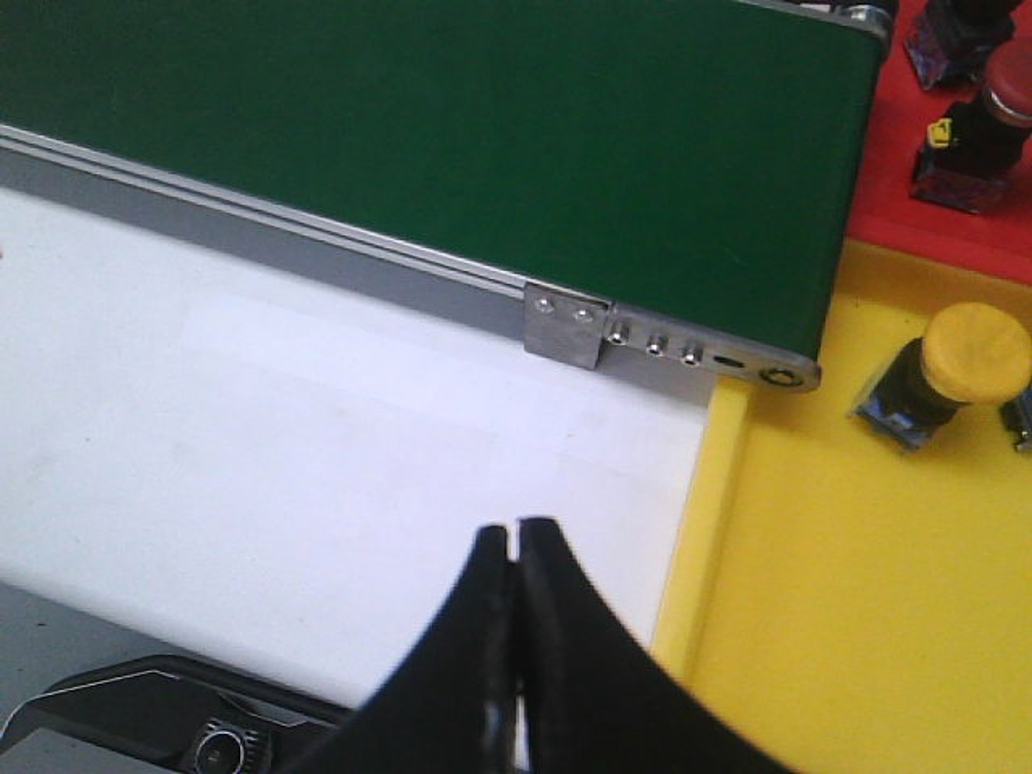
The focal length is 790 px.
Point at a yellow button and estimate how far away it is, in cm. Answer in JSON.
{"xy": [976, 350], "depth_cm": 28.1}
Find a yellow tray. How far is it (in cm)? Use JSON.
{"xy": [847, 616], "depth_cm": 32.3}
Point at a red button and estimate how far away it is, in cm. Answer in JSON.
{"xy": [1008, 71], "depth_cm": 32.0}
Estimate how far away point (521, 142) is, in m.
0.32
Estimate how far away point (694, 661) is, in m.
0.32
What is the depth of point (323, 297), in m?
0.38
